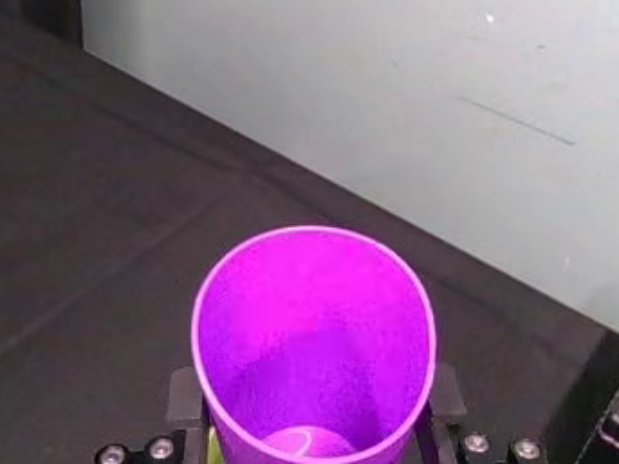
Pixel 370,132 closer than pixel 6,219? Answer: No.
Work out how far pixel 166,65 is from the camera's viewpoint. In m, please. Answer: 0.979
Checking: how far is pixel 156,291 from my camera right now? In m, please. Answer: 0.417
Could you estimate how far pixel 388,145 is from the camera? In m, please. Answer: 0.801
